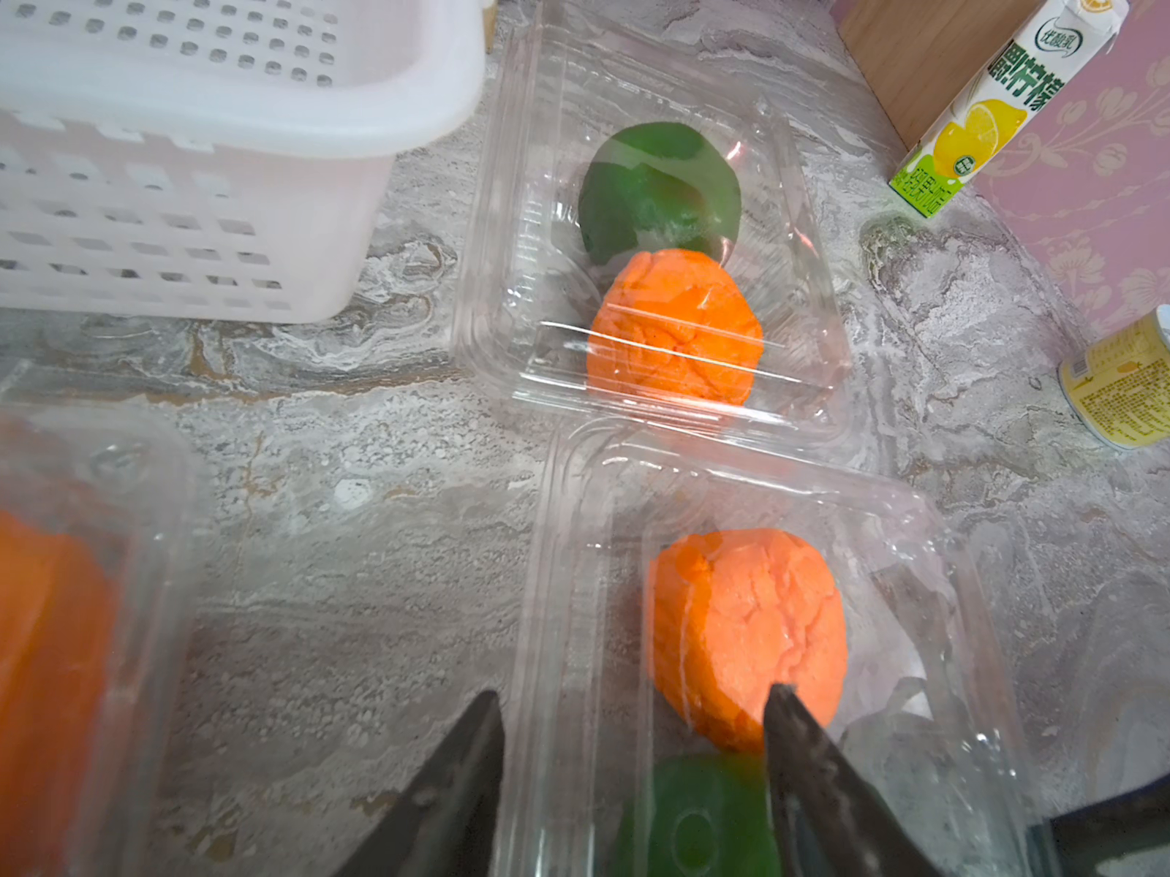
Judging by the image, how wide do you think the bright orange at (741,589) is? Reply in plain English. About 5.8 cm, judging by the image.
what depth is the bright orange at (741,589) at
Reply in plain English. The depth is 13.9 cm.
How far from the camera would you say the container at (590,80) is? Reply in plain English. It's about 31.3 cm away.
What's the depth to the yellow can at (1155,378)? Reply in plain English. About 31.5 cm from the camera.
